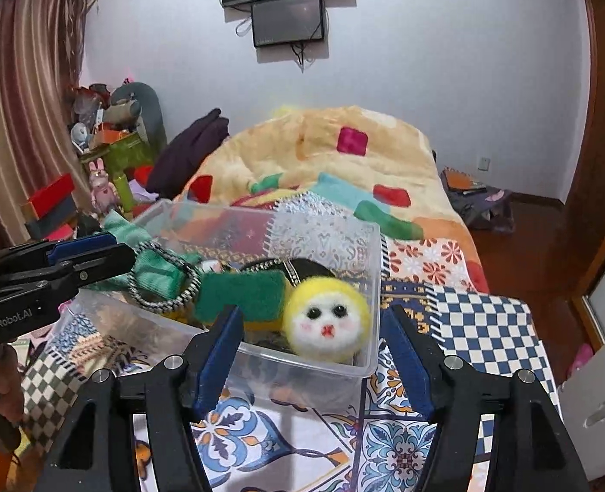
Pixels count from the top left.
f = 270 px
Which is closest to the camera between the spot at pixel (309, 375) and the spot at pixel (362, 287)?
spot at pixel (309, 375)
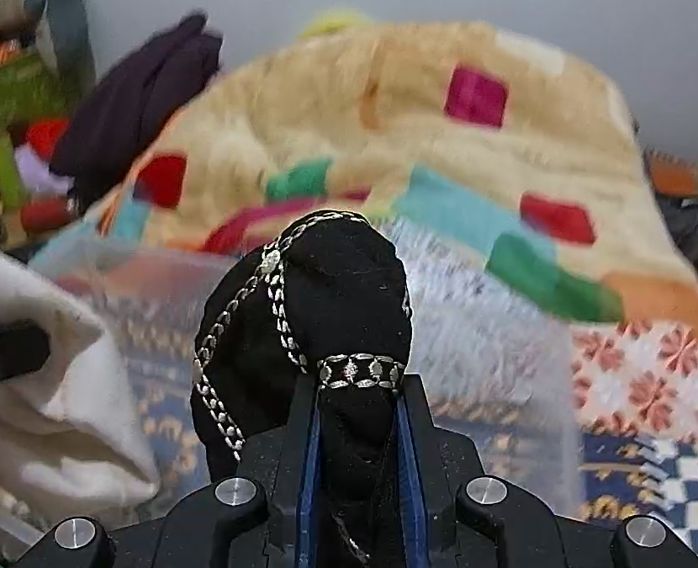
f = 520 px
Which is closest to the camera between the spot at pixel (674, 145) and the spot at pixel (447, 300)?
spot at pixel (447, 300)
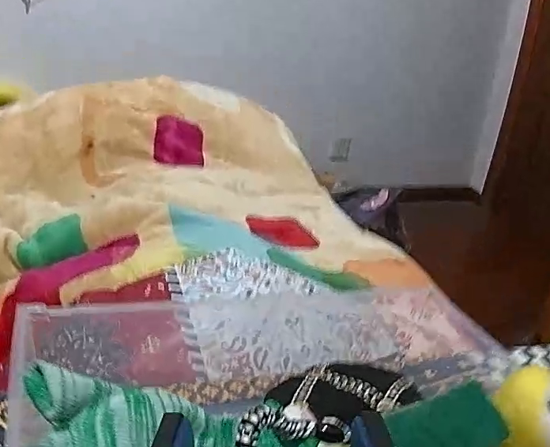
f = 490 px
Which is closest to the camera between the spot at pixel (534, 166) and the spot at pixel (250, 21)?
spot at pixel (250, 21)
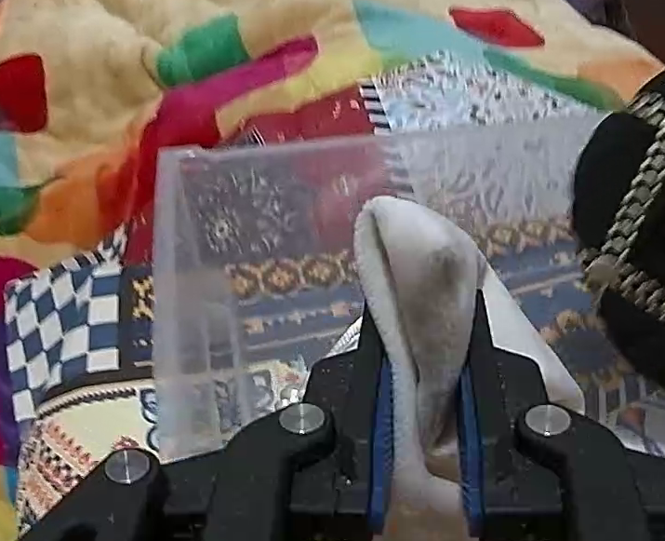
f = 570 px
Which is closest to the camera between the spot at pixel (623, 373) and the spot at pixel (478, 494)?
spot at pixel (478, 494)
